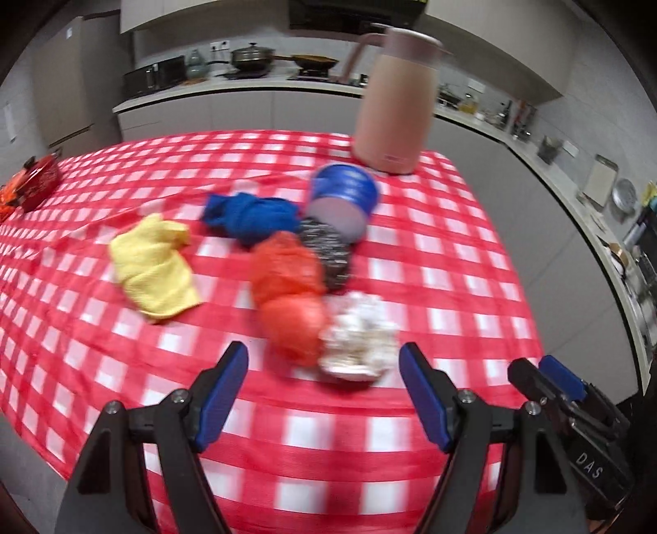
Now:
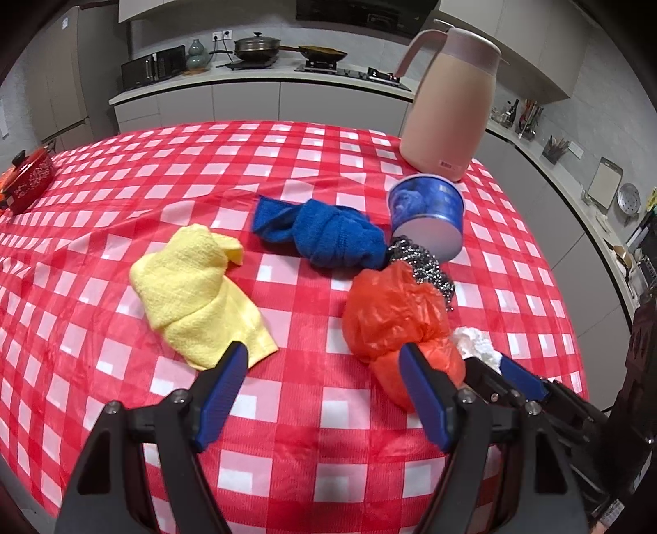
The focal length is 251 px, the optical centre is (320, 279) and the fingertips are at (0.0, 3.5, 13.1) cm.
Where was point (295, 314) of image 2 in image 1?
[219, 279]
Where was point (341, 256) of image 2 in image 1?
[254, 234]
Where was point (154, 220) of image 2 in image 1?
[134, 214]
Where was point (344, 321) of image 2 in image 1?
[251, 283]
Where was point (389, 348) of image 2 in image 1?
[263, 299]
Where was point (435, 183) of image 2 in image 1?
[344, 169]
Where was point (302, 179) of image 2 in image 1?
[251, 178]
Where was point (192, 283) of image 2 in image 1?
[145, 252]
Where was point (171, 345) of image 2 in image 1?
[128, 295]
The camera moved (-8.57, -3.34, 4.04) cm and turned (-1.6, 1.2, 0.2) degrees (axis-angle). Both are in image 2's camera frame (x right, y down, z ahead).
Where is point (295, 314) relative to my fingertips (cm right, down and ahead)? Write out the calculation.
Match in image 1: (219, 279)
Lens distortion: too large to triangulate
Depth by eye: about 19.2 cm
Right of the camera = (x - centre x) * depth / focal length = (295 - 320) * 19.2 / 251 = -1.9 cm
Down from the camera = (y - centre y) * depth / focal length = (314 - 279) * 19.2 / 251 = 2.7 cm
Offset = (right, down, depth) - fingertips = (-1.9, 2.7, 19.2) - (0.0, 3.5, 13.1) = (-1.9, -0.8, 6.1) cm
If I closed now, would that point be between the fingertips? no
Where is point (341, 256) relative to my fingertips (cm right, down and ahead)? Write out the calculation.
Match in image 1: (254, 234)
Lens distortion: small
Without the rotation = (254, 234) rotated by (1.6, -1.2, -0.2) degrees = (248, 227)
Shift in x = 248 - 341 = -93 px
Pixels from centre = 248 - 320 = -72 px
Depth = (focal length * move right - pixels from centre * move ahead) / shift = (251 * (-8.57) - (-72) * 4.04) / (-93) = (-2151.07 - (-290.88)) / (-93) = -1860.19 / (-93) = 20.0 cm
Right of the camera = (x - centre x) * depth / focal length = (341 - 320) * 20.0 / 251 = 1.7 cm
Down from the camera = (y - centre y) * depth / focal length = (256 - 279) * 20.0 / 251 = -1.8 cm
Offset = (right, down, depth) - fingertips = (1.7, -1.8, 20.0) - (0.0, 3.5, 13.1) = (1.7, -5.3, 6.9) cm
If I closed now, would that point be between the fingertips? no
